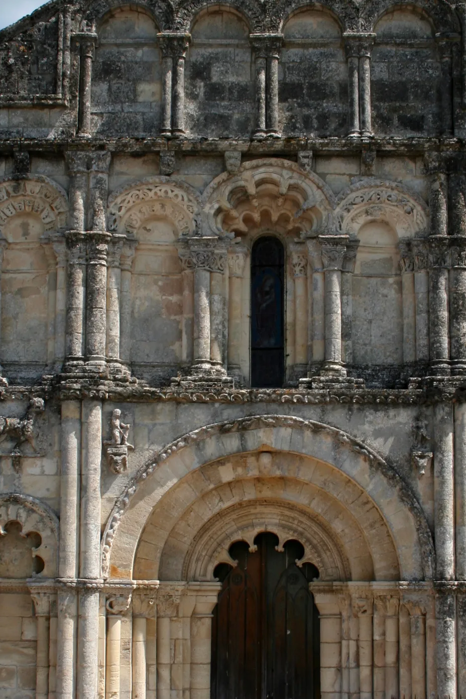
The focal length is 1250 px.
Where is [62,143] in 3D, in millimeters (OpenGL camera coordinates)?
(-2286, 2755, -16986)

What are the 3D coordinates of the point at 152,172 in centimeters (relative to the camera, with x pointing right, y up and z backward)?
(-110, 239, -1715)

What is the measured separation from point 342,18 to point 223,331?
463 centimetres

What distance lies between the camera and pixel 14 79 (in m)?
17.3

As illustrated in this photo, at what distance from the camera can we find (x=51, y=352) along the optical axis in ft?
55.0

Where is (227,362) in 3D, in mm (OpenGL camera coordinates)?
(-78, -184, -16950)

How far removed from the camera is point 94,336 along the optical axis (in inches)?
650

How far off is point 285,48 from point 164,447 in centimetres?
578

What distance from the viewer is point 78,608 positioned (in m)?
15.8

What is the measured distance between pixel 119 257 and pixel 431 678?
22.6ft

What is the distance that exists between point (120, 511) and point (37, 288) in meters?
3.32

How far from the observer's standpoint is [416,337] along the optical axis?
16.7 meters

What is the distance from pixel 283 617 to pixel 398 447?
2.91 metres

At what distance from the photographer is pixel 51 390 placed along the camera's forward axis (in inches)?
643

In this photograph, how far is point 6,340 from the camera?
16.9 meters

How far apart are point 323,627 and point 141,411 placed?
150 inches

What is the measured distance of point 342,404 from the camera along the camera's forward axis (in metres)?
16.4

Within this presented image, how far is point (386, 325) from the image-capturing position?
17.0 m
